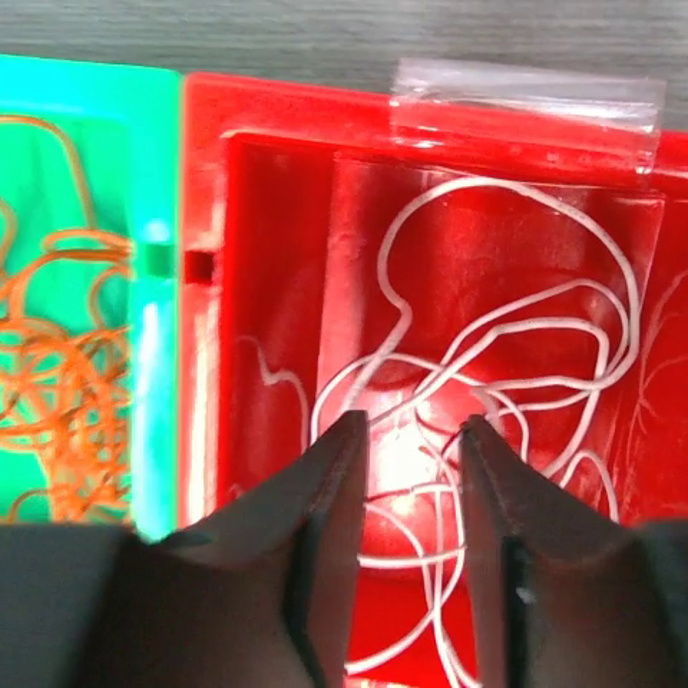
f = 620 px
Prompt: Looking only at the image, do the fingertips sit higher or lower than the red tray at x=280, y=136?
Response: Lower

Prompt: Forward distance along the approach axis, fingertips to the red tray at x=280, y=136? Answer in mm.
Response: 18 millimetres

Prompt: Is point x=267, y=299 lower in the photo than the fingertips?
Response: No

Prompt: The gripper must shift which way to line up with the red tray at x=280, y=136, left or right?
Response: Left

